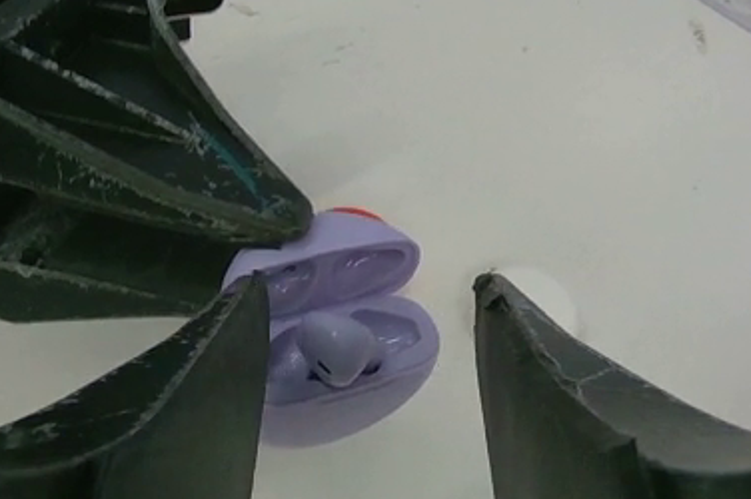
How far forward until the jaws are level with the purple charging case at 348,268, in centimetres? about 1.5 cm
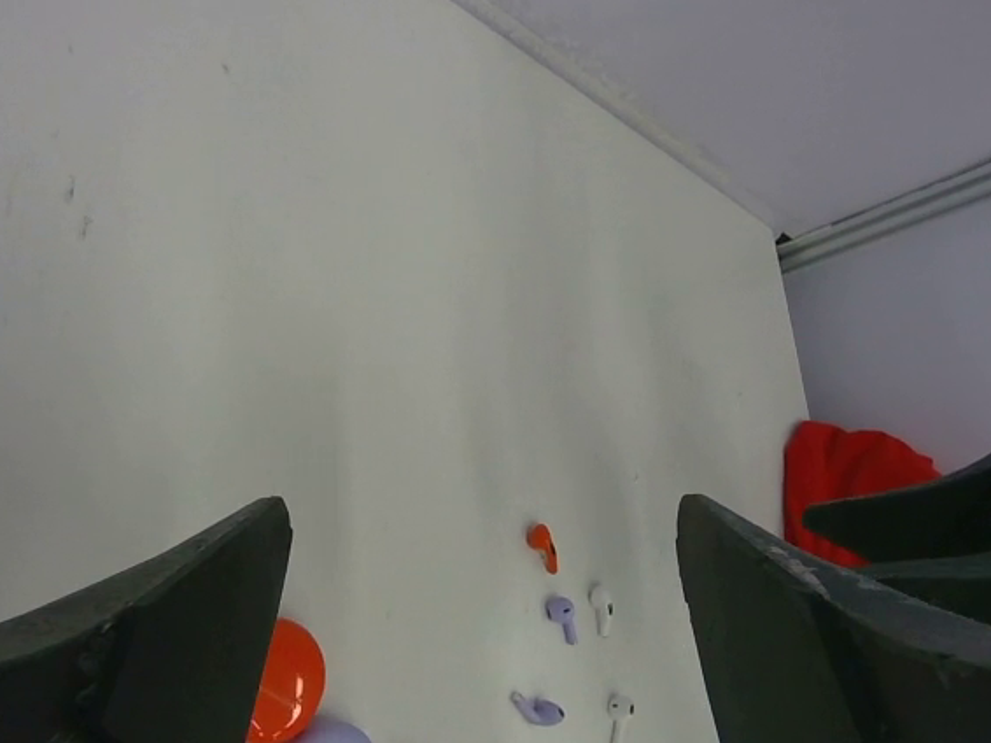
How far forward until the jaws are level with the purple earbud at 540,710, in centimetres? about 3.7 cm
